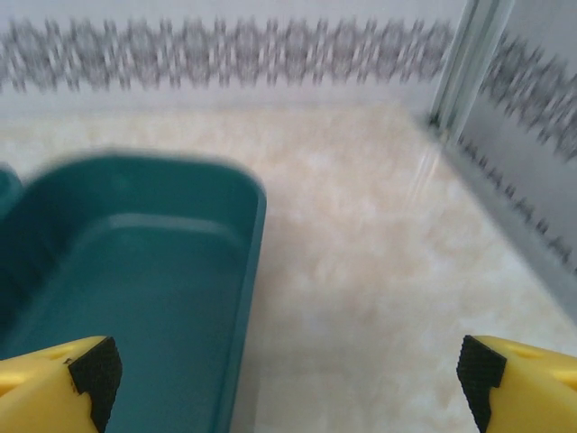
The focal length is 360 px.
The real-world distance between point 38,243 and point 196,177 is approximately 117 millimeters.
Seen from the camera, point 30,248 lies at a depth of 236 millimeters.
The distance between the lens and point 465,166 is 442 millimeters.
Of the pair point 212,392 and point 165,195, the one farther out is point 165,195.
Judging by eye, point 6,306 is 219 millimeters from the camera.
From where the picture was taken, point 196,177 is about 276 millimeters away.
Seen from the camera, point 38,243 lies at a depth of 243 millimeters.
